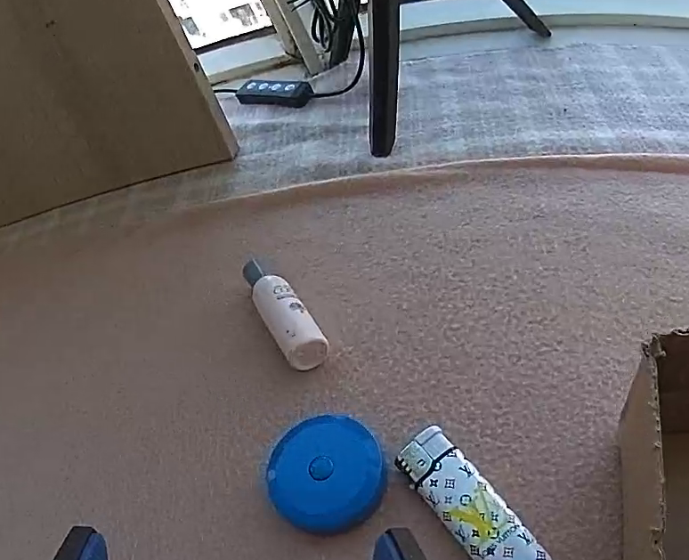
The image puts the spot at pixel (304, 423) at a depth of 23 cm.
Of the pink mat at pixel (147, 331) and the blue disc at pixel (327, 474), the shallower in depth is the blue disc.
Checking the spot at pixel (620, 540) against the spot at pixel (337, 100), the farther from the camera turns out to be the spot at pixel (337, 100).
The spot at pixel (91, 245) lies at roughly 38 cm from the camera.
